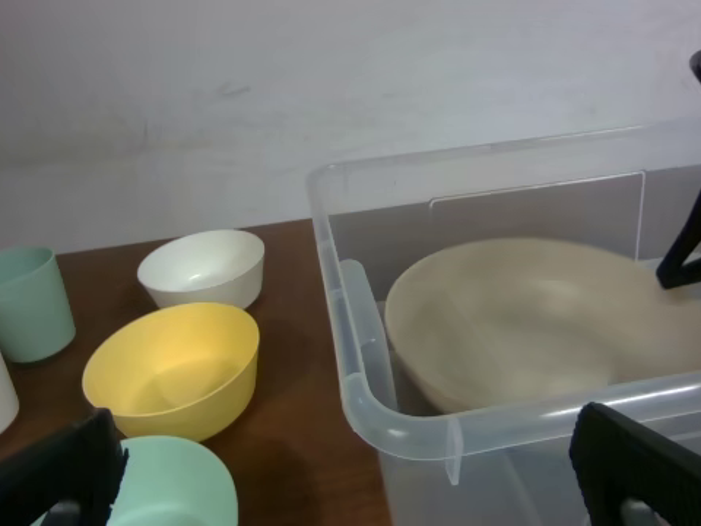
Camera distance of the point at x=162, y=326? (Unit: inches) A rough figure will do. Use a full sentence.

Seen from the camera, the point at x=162, y=326 lies at a depth of 15 inches.

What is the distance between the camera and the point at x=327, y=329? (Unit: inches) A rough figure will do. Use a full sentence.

The estimated depth of the point at x=327, y=329 from the camera is 16 inches.

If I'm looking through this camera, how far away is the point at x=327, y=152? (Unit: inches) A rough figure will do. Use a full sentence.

Looking through the camera, the point at x=327, y=152 is about 24 inches away.

